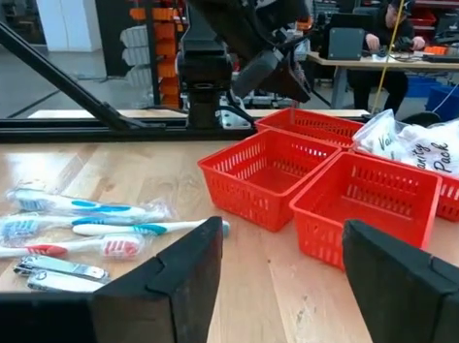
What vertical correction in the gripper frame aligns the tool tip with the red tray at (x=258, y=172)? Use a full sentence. The TCP, moving up or down in the tool frame to center on the red tray at (x=258, y=172), needs to go 9.7 cm down.
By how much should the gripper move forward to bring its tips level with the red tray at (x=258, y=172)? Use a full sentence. The forward distance from the fingertips along the gripper's axis to the red tray at (x=258, y=172) is 32.2 cm.
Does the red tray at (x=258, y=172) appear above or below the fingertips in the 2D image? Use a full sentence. The red tray at (x=258, y=172) appears above the fingertips in the 2D image.
